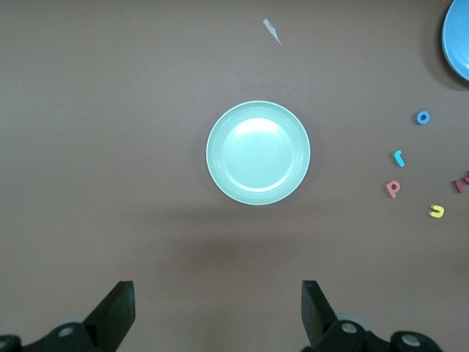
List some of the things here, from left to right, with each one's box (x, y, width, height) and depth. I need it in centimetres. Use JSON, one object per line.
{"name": "mint green plate", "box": [206, 100, 105, 105], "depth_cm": 56.0}
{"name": "white paper scrap", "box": [263, 18, 18, 27], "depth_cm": 53.5}
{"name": "yellow letter", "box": [429, 205, 15, 13], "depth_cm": 57.7}

